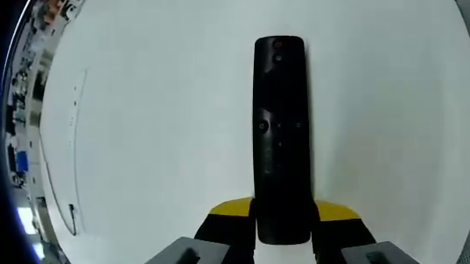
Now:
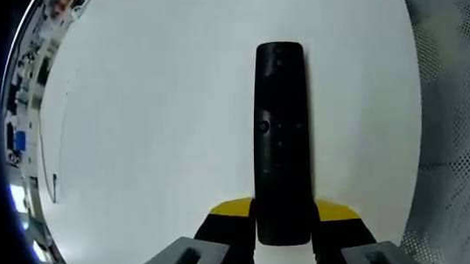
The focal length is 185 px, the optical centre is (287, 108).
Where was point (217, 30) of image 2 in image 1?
[328, 14]
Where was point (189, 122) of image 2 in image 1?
[330, 120]
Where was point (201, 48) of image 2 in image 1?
[317, 33]
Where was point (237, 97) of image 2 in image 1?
[378, 88]
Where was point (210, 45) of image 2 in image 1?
[327, 30]
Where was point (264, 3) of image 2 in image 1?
out of view
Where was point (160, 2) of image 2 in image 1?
out of view
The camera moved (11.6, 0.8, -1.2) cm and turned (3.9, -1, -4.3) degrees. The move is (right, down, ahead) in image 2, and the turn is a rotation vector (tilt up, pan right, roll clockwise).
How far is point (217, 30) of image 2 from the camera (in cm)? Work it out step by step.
In image 1: (328, 14)
Lens distortion: too large to triangulate
Depth ≈ 16.5 cm
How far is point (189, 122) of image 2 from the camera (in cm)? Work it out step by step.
In image 1: (330, 120)
Lens distortion: too large to triangulate
Depth ≈ 14.2 cm
